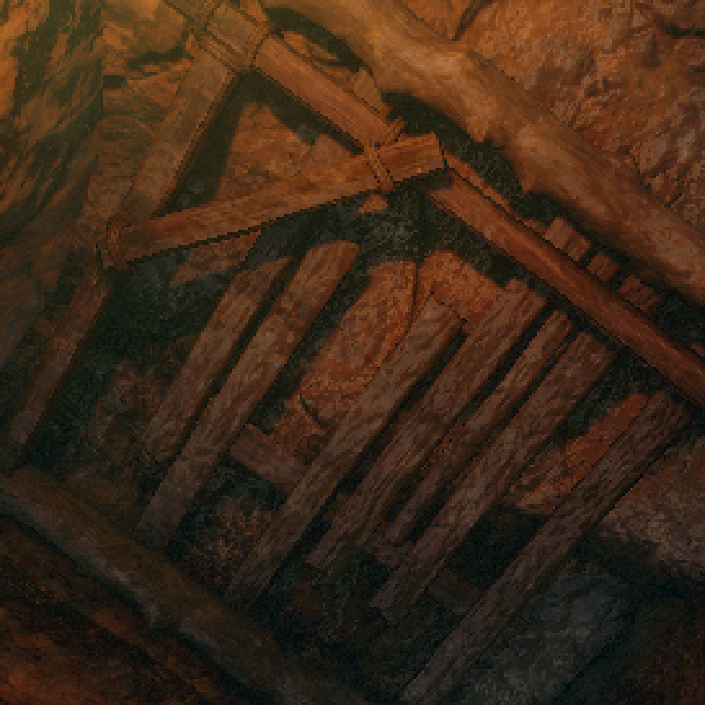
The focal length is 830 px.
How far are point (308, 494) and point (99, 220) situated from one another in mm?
2282

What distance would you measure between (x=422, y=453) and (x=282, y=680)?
5.66 ft

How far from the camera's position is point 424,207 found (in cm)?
502

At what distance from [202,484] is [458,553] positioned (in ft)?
5.79

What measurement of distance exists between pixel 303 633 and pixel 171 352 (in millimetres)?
2141

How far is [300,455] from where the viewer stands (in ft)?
17.6

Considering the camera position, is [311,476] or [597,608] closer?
[311,476]

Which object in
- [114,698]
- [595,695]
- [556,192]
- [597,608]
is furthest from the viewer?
[597,608]

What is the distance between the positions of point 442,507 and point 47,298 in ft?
9.94

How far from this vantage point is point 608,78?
15.8ft

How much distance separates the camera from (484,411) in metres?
4.75

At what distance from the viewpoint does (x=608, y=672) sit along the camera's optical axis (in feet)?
16.9

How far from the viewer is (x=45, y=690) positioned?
440 cm

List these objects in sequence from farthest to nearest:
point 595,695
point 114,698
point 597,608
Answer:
1. point 597,608
2. point 595,695
3. point 114,698

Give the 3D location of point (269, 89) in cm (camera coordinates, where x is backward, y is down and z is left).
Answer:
(-489, -143, 45)

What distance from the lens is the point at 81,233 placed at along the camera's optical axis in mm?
5663

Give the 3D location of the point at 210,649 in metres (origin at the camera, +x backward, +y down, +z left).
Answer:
(-5.03, 1.89, 0.89)

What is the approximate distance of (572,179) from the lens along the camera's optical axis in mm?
4164

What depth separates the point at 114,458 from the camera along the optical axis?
5796 mm

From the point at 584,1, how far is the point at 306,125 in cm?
166

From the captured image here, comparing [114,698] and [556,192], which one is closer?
[556,192]

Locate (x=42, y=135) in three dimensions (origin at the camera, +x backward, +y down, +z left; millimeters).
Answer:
(-4659, -1113, 1639)

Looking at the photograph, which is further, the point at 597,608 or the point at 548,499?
the point at 597,608
